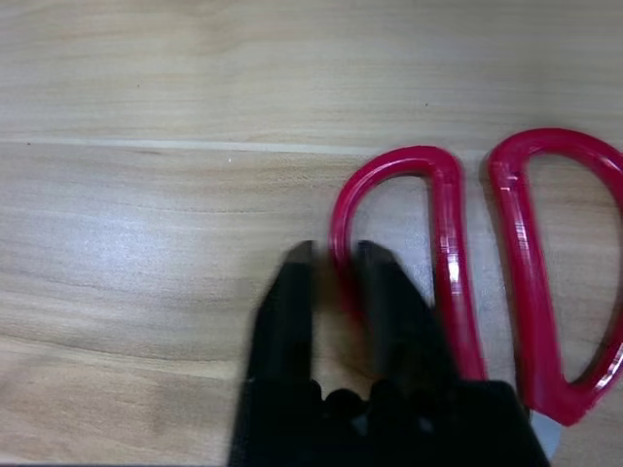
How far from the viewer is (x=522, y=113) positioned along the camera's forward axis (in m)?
0.121

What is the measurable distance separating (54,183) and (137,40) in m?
0.066

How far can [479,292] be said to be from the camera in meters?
0.118

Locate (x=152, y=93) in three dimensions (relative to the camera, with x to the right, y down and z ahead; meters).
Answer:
(-0.061, -0.055, 0.150)

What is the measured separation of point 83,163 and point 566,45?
176 mm

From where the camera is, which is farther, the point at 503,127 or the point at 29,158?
the point at 29,158

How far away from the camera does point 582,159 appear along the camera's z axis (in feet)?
0.382

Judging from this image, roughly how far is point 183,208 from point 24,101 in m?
0.089

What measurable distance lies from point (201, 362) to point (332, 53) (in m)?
0.116

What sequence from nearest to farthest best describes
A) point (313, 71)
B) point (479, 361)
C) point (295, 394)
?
point (295, 394)
point (479, 361)
point (313, 71)

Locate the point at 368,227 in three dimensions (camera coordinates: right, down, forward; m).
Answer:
(0.019, -0.002, 0.127)

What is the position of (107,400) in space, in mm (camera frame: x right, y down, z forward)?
(-70, 57, 131)

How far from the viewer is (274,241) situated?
5.16 inches

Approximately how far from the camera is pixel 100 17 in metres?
0.158

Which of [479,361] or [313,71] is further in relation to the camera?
[313,71]

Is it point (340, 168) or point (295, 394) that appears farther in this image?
point (340, 168)

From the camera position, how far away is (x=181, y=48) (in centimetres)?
15.0

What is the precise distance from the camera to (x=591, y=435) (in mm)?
104

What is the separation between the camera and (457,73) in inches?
4.97

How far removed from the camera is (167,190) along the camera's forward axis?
142 millimetres

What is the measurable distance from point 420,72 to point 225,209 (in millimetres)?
82

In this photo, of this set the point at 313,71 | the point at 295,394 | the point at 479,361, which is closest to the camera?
the point at 295,394

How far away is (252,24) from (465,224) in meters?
0.106
